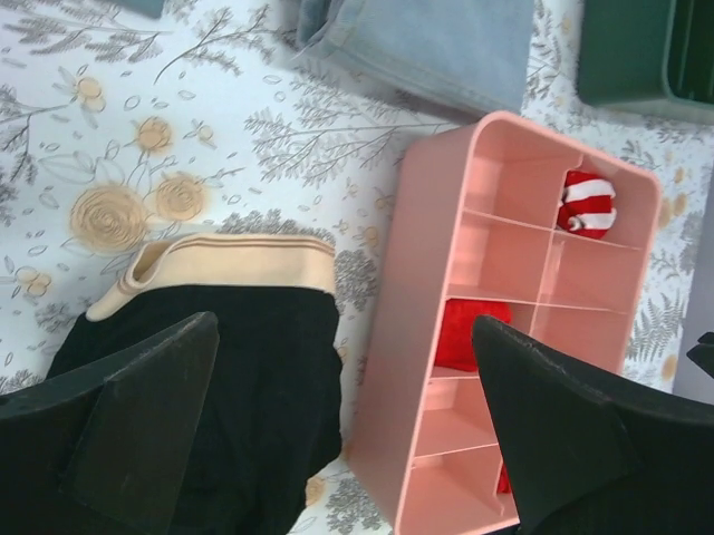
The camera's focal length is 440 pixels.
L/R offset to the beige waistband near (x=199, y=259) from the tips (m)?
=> left 0.093 m
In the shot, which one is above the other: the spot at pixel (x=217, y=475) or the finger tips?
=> the finger tips
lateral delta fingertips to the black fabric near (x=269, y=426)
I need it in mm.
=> left 51 mm
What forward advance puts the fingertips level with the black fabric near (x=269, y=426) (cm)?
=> 2.3 cm
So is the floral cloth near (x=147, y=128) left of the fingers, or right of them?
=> left
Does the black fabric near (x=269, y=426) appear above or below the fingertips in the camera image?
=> below
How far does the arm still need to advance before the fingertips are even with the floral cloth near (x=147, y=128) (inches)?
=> 5.6 in
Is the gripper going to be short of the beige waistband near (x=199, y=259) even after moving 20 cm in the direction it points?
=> no
